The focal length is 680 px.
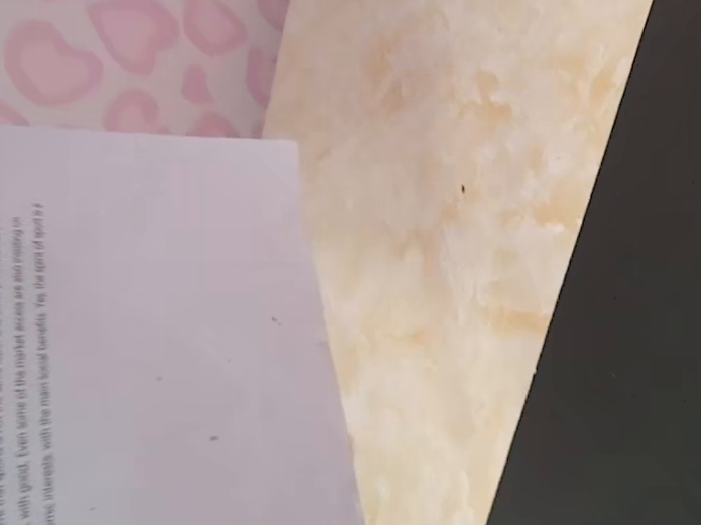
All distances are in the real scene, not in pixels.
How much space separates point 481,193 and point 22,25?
0.529 metres

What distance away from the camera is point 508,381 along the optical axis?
12.80 inches

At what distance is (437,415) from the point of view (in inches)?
14.80

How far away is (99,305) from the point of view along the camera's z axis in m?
0.283

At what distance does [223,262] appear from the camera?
301 millimetres

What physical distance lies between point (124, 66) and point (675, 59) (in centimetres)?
62.2

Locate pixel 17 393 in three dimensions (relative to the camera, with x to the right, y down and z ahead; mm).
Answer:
(-99, 39, 265)

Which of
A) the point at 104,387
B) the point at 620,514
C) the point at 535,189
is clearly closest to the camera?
the point at 620,514

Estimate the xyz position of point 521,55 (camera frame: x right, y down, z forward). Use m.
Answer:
(0.093, -0.106, 0.362)

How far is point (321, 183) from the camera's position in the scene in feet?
1.905

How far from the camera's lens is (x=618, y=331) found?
0.263 m

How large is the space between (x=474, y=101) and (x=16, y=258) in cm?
23.1

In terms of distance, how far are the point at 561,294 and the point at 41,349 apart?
193 mm

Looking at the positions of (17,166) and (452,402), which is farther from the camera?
(452,402)

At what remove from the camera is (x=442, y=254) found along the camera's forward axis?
400 millimetres

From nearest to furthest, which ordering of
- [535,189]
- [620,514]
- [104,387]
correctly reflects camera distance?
[620,514]
[104,387]
[535,189]

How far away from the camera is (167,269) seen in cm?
29.5

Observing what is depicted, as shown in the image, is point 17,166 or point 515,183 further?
point 515,183

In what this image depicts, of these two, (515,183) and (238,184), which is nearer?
(238,184)

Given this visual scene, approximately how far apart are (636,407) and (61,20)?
0.670 m

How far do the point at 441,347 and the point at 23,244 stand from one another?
0.630 feet

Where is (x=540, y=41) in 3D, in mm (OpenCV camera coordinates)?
(100, -111, 350)

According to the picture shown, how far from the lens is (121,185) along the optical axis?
11.96 inches
